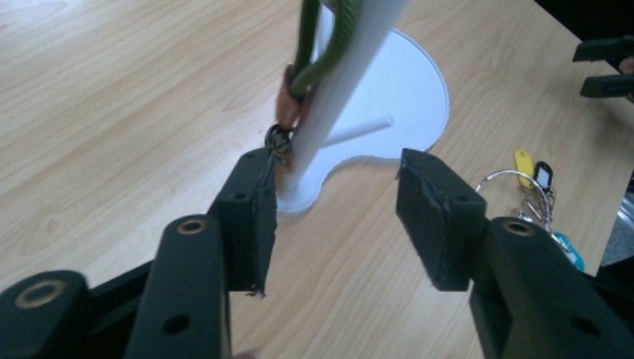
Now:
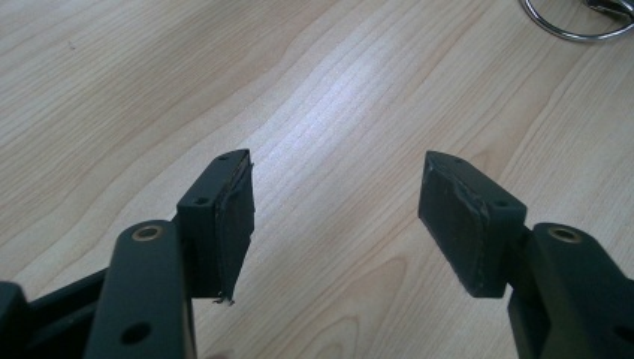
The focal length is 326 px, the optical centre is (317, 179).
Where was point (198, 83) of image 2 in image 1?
[257, 319]
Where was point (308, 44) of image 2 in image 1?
[333, 275]
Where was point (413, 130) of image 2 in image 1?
[404, 343]
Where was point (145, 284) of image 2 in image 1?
on the gripper
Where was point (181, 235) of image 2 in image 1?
on the gripper
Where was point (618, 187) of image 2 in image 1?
out of view
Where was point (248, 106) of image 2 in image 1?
[295, 337]
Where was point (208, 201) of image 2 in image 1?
on the gripper
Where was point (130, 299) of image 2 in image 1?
on the gripper
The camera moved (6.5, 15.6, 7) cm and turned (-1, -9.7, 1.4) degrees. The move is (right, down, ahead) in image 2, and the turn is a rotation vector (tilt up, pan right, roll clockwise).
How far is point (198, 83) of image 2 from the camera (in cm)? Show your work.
Same point in image 1: (257, 319)
Lens distortion: small
Without the rotation = (257, 319) rotated by (1, 9.7, -1.4) degrees = (316, 311)
Shift in y = 311 - 83 = 228 px
Pixels from centre = 311 - 179 = 132 px
Depth = (focal length × move down - pixels from centre × move ahead) / shift = (326 × 15.6 - 132 × 7) / 228 = (5085.6 - 924) / 228 = 4161.6 / 228 = 18.3 cm
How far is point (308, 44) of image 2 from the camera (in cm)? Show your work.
Same point in image 1: (333, 275)
Lens distortion: small
Without the rotation = (333, 275) rotated by (1, 9.7, -1.4) degrees = (391, 270)
Shift in y = 270 - 44 = 226 px
Pixels from centre = 270 - 179 = 91 px
Depth = (focal length × move down - pixels from centre × move ahead) / shift = (326 × 15.6 - 91 × 7) / 226 = (5085.6 - 637) / 226 = 4448.6 / 226 = 19.7 cm
